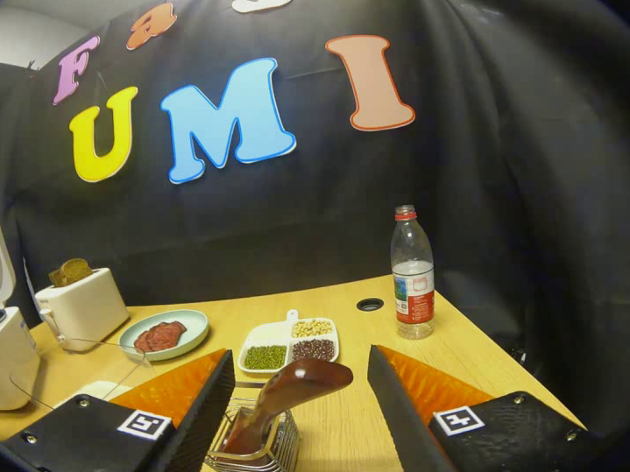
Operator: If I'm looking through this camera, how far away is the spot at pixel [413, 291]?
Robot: 37.9 cm
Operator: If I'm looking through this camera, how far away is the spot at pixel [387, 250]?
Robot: 65.0 cm
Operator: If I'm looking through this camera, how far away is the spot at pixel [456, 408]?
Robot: 7.5 cm
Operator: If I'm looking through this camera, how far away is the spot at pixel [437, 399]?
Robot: 8.5 cm
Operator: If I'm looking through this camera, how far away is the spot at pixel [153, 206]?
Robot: 65.1 cm
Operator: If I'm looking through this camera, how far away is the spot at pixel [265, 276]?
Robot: 67.0 cm
